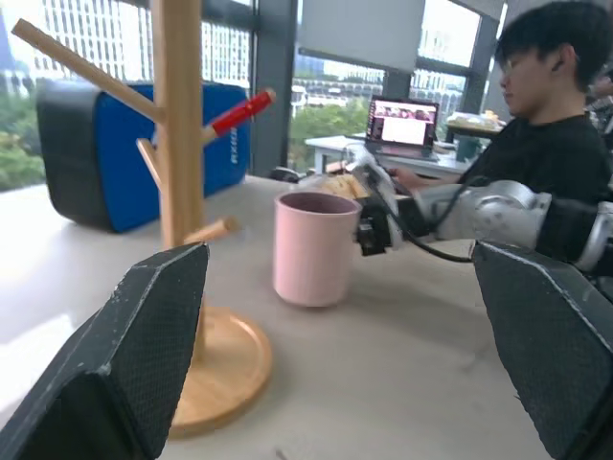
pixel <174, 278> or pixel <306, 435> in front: Pixel <174, 278>.
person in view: Y.
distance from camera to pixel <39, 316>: 12.7 inches.
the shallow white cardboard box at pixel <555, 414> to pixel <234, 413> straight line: Shallow white cardboard box not found.
